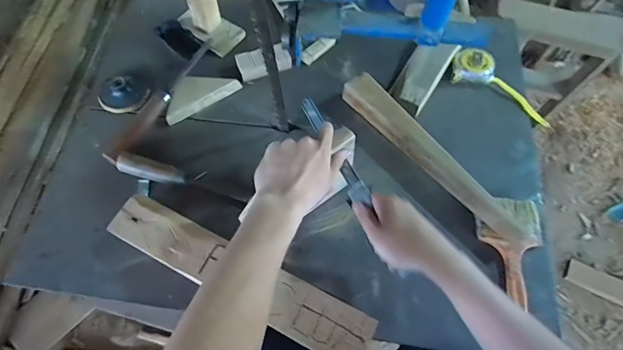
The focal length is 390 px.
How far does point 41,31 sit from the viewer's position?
1.344 metres

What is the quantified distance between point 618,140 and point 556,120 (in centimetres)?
22.2

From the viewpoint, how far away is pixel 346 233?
0.586m

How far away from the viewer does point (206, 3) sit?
27.74 inches

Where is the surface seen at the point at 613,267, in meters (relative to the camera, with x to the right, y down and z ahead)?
(1.025, 0.316, 1.369)

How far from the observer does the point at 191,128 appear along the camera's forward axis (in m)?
0.655

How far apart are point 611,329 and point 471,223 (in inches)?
40.75

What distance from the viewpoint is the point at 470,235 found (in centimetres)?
59.2

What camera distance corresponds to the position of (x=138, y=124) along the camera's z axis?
659 mm

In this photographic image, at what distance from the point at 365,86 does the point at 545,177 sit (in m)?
1.173

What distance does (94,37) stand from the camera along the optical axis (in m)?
1.522

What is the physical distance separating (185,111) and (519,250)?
57.2cm

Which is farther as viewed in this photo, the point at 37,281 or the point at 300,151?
the point at 37,281

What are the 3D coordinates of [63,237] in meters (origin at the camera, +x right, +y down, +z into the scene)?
(-0.386, 0.097, 0.578)

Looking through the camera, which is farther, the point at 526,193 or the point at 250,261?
the point at 526,193

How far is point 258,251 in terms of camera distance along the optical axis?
1.140 ft

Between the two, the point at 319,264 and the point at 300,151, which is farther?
the point at 319,264

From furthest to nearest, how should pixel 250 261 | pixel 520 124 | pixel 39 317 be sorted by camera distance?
pixel 39 317 > pixel 520 124 > pixel 250 261

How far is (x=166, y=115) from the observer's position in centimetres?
66.0

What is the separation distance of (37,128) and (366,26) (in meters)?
1.267

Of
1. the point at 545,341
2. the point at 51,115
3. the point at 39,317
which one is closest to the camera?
the point at 545,341

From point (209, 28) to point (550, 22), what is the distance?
3.045 ft

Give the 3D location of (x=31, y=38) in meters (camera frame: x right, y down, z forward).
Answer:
(-0.980, -0.478, 1.309)
